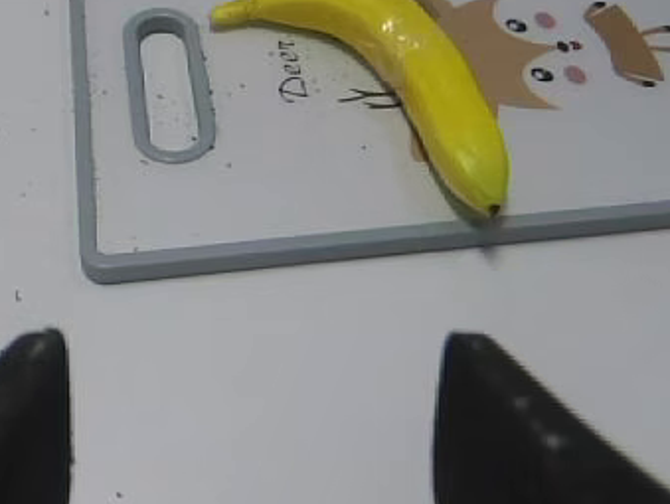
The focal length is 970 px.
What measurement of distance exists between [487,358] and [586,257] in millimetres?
351

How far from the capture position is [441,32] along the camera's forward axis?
480 mm

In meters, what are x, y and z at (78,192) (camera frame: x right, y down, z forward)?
(-0.118, -0.027, 0.437)

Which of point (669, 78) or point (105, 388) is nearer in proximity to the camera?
point (105, 388)

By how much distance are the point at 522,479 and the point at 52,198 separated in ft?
1.232

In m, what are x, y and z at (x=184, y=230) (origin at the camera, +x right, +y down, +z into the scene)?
(-0.067, -0.009, 0.431)

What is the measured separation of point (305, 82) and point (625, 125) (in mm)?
160

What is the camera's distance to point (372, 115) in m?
0.484

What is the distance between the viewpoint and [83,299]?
40.8 cm

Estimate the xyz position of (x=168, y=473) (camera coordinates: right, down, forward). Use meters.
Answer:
(-0.062, 0.082, 0.369)

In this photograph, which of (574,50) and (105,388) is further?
(574,50)

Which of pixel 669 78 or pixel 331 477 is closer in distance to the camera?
pixel 331 477

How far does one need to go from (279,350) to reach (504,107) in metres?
0.180

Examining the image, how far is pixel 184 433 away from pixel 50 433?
0.278 metres

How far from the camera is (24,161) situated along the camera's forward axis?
1.466ft

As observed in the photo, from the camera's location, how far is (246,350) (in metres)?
0.403

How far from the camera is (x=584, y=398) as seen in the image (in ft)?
1.345

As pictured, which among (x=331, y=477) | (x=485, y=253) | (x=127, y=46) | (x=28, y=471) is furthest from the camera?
(x=127, y=46)

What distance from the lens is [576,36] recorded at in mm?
532

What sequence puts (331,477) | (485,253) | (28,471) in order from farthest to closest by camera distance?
1. (485,253)
2. (331,477)
3. (28,471)

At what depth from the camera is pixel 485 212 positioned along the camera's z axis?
436 millimetres

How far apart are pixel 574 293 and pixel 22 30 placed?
307 mm

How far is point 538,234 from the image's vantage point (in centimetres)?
45.4
